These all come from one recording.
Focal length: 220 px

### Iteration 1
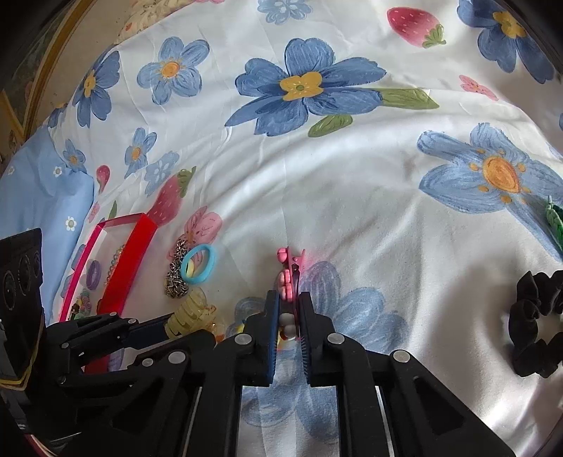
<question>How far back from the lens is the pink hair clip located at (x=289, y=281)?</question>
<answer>Around 12.6 cm.</answer>
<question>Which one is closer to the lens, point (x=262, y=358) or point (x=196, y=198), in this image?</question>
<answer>Point (x=262, y=358).</answer>
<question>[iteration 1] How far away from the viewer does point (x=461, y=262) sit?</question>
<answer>Around 9.2 cm.</answer>

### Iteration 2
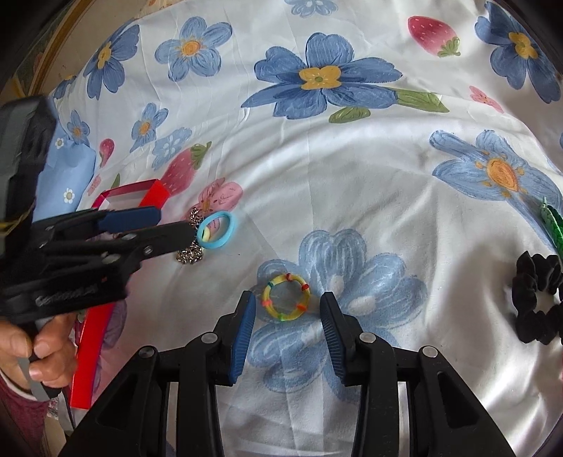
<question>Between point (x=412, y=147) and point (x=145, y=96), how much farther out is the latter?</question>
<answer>Around 19.4 cm.</answer>
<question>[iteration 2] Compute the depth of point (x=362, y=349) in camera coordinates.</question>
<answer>Around 7.3 cm.</answer>
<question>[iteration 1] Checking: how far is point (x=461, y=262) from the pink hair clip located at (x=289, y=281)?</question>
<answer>Around 10.3 cm.</answer>

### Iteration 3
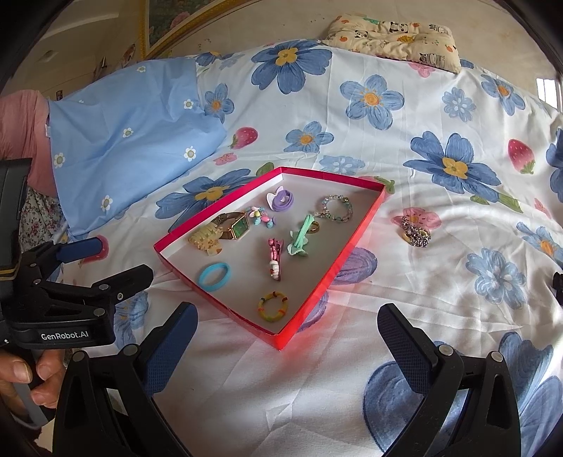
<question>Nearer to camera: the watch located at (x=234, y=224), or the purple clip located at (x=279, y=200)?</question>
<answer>The watch.</answer>
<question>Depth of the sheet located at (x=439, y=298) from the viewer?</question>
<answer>Around 16.6 cm.</answer>

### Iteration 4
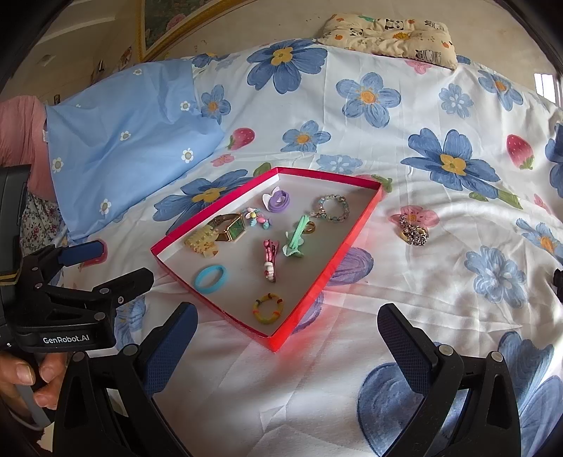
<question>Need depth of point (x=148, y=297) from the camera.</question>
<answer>Around 20.2 cm.</answer>
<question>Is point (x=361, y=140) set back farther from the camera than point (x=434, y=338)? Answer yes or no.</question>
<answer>Yes.</answer>
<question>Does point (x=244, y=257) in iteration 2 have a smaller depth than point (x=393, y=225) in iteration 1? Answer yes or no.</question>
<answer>No.</answer>
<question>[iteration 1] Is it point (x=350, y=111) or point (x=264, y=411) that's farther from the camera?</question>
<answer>Point (x=350, y=111).</answer>
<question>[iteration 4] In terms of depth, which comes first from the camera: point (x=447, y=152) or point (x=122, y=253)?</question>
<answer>Point (x=122, y=253).</answer>
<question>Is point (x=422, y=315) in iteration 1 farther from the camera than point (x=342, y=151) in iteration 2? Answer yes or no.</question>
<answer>No.</answer>
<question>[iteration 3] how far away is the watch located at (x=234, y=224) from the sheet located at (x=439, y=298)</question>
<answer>Around 25.3 cm.</answer>
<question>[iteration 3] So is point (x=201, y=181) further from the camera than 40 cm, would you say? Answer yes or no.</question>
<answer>Yes.</answer>
